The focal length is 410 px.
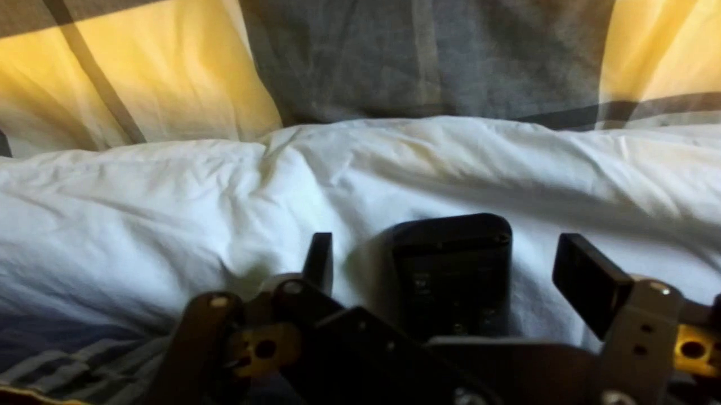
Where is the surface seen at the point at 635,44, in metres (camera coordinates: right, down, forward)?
(0.115, -0.068, 0.175)

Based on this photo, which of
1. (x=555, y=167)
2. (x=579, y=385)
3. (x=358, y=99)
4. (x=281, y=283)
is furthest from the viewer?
(x=358, y=99)

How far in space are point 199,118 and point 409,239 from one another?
0.398 ft

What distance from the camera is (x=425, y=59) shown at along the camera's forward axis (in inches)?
7.17

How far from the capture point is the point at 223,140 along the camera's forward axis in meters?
0.20

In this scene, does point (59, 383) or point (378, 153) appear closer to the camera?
point (59, 383)

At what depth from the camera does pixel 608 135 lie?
173 millimetres

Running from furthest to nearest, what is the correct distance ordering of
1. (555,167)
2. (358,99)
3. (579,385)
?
(358,99), (555,167), (579,385)

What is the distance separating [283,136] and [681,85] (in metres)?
0.18

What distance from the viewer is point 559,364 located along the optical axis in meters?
0.09

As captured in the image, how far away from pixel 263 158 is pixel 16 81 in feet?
0.42

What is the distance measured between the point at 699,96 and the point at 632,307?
0.14 m

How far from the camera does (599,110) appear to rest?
0.19 metres

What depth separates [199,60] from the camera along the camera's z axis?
190 millimetres

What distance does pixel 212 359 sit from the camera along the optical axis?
0.287ft

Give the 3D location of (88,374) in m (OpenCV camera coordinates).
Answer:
(-0.086, 0.054, 0.130)

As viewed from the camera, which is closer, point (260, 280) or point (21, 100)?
point (260, 280)

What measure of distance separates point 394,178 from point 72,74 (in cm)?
16.0

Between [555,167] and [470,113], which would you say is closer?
[555,167]

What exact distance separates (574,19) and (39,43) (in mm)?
237

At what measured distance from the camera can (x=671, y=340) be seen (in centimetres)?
8.7

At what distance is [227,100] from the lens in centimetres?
20.1

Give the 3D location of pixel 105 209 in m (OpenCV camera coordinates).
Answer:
(-0.110, 0.002, 0.177)
